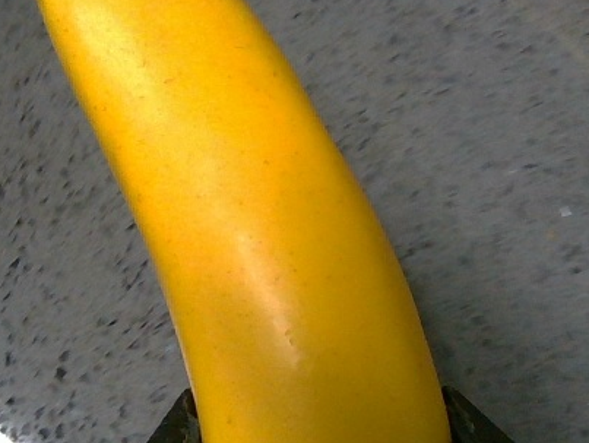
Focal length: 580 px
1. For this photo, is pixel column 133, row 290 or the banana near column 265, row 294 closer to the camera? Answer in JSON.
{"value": "banana near column 265, row 294"}
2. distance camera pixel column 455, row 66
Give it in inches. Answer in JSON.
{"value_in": 6.3}
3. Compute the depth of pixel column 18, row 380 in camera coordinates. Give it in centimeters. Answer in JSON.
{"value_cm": 11.6}
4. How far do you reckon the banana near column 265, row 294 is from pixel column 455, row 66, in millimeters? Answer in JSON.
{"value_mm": 110}
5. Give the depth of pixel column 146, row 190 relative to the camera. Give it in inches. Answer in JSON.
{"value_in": 3.2}
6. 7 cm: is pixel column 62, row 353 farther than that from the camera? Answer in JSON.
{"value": true}
